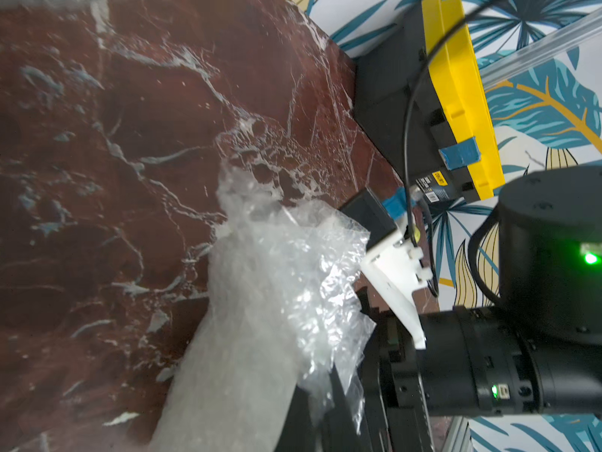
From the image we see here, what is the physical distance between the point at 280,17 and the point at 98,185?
0.298m

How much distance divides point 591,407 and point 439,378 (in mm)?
71

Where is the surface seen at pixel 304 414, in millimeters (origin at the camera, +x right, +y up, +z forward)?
(1, -47, 67)

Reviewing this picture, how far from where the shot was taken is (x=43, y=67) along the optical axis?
152mm

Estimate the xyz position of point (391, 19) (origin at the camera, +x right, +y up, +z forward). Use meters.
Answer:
(0.158, 0.333, 0.423)

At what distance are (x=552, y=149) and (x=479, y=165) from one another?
0.218m

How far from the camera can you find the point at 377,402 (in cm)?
11.4

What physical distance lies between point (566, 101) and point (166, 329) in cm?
78.8

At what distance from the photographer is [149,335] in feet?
0.545

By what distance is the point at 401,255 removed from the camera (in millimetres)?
156

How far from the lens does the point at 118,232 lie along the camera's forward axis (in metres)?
0.164

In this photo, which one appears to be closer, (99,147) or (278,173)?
(99,147)

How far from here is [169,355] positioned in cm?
17.2

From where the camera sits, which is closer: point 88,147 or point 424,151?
point 88,147

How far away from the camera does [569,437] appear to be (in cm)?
48.3

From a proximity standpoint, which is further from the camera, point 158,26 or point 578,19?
point 578,19

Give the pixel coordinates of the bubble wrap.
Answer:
(270, 297)

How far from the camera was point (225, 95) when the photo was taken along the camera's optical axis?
242 mm
